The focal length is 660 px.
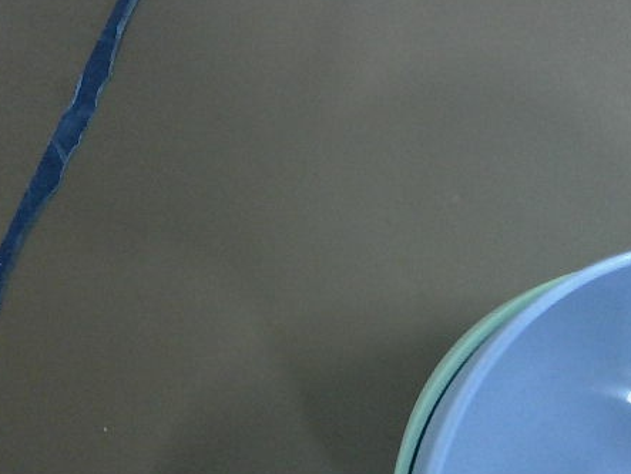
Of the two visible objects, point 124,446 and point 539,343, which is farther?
point 124,446

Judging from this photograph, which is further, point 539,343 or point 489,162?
point 489,162

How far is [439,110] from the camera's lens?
24.4cm

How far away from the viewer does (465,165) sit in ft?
0.803

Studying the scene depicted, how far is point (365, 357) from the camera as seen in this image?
24.6 centimetres

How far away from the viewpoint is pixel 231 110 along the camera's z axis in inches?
9.56

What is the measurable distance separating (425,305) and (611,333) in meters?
0.070

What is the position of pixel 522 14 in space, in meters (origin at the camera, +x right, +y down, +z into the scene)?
(0.079, -0.085, 0.243)

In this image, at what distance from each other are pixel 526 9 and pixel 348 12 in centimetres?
6.8

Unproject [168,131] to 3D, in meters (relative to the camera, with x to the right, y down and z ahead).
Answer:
(-0.053, -0.038, 0.242)

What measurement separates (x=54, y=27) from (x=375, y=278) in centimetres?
14.7

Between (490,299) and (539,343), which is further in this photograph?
(490,299)

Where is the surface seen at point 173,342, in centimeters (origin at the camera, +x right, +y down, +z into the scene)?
(-5.1, 3.8, 24.4)

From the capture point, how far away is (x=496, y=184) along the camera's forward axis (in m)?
0.245

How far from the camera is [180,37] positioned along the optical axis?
0.792 feet

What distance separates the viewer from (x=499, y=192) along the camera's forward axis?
0.805 ft

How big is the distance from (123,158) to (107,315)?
56mm

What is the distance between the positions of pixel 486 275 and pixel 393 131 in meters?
0.064

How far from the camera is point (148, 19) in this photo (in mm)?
241

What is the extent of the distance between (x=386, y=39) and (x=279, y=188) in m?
0.069

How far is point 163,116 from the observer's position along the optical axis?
0.242 meters
